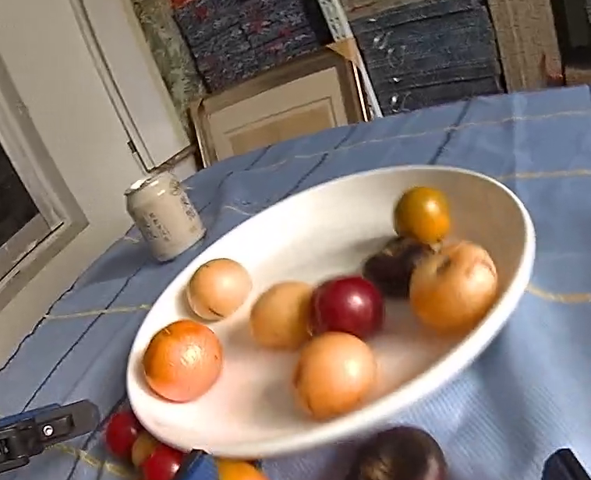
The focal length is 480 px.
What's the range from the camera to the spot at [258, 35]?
1.54 m
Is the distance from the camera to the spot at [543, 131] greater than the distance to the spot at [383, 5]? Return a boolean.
false
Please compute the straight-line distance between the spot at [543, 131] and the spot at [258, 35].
1.32 m
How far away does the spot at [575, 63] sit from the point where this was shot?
1.09 m
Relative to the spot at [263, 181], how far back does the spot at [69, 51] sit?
0.75 m
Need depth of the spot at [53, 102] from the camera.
1.34 m
